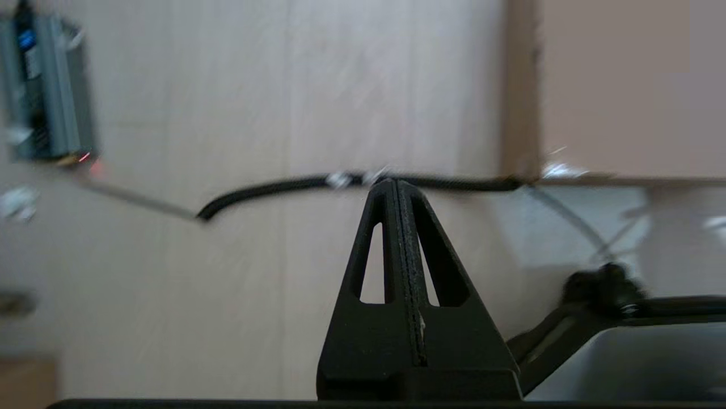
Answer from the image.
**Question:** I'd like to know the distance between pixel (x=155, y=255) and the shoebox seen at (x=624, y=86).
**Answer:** 77.9 cm

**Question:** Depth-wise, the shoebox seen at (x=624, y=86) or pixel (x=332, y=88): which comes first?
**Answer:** The shoebox seen at (x=624, y=86)

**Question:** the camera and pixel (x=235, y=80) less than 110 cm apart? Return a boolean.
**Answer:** True

